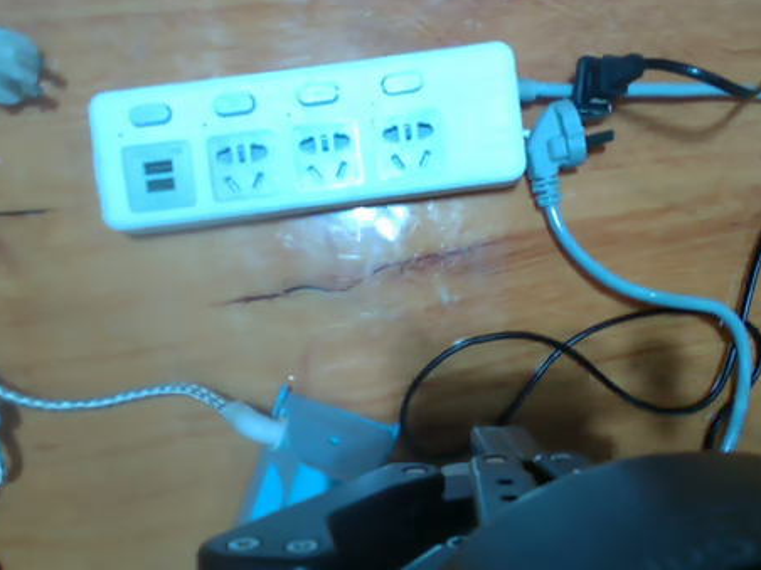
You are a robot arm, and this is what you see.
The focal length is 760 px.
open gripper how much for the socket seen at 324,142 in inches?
Approx. 1.3 inches.

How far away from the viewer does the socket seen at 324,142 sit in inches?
Approx. 14.9 inches.

